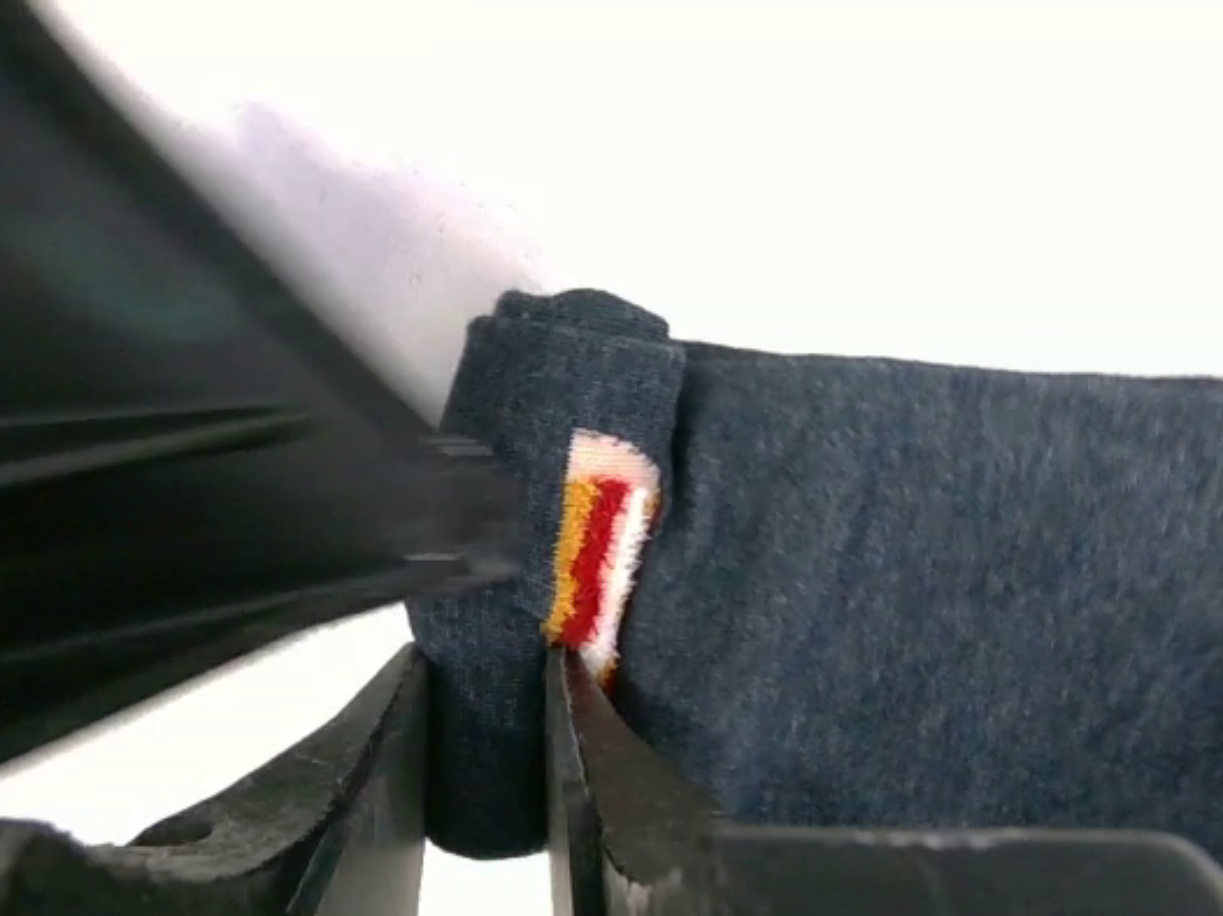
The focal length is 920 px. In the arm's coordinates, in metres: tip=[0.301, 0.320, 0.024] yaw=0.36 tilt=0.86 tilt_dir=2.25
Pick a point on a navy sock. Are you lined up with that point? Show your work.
Navy sock: at (924, 582)
Spot straight below the gripper: (490, 666)
Gap right in the image: about 0.066 m
Gap up in the image: about 0.016 m
Image right, in the arm's axes = (cos(yaw), sin(yaw)) = (cos(0.36), sin(0.36)) = (0.936, 0.352)
Image up, in the arm's axes = (-sin(yaw), cos(yaw)) = (-0.352, 0.936)
Move = gap right * image right + gap up * image up = 0.066 * (0.936, 0.352) + 0.016 * (-0.352, 0.936) = (0.056, 0.038) m
Target = tip + move = (0.301, 0.320) + (0.056, 0.038) = (0.357, 0.358) m
Length of the move = sqrt(0.056^2 + 0.038^2) = 0.068 m
Lined up (within 0.02 m)? 0.068 >= 0.02, so no
